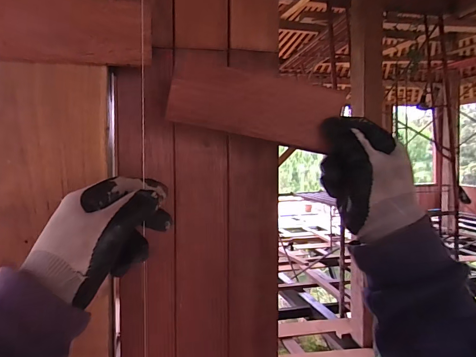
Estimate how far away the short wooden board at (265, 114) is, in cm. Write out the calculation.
Edges: (173, 78), (340, 113)
Actual size ≈ 17.6 cm
Size in the image = √((340 − 173)² + (113 − 78)²) = 171 px
Focal length ≈ 340 px
Distance = focal length × actual size / size in the image = 340 × 17.6 / 171 = 35.0 cm
